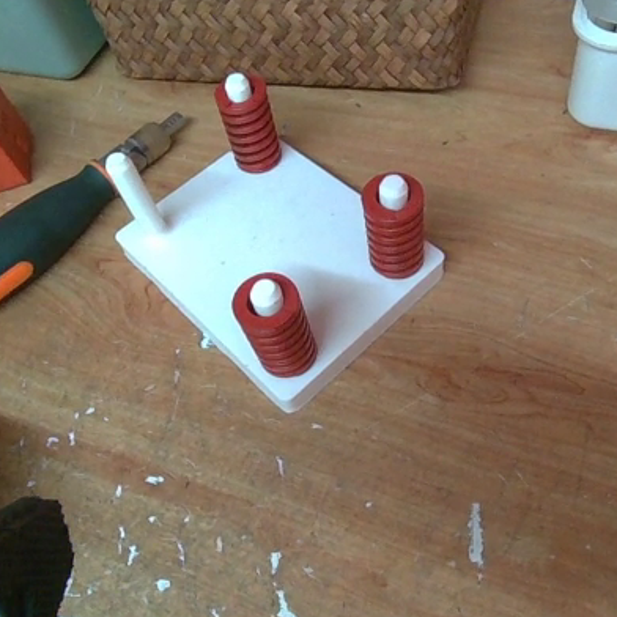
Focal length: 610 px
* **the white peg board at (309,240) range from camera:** 350mm
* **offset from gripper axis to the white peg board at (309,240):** 28mm left; 48mm down
